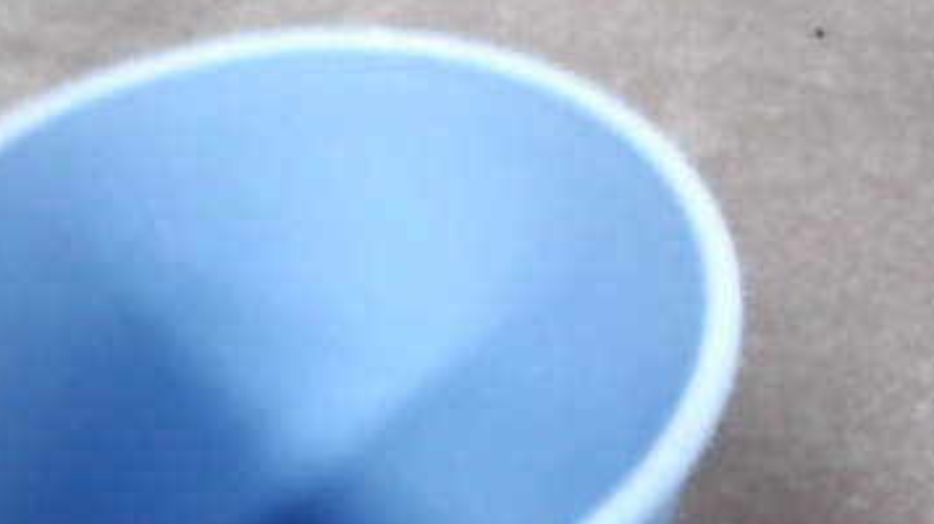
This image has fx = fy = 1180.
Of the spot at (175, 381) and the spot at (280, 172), the spot at (280, 172) is higher.
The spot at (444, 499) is 4.3 cm above the floor.
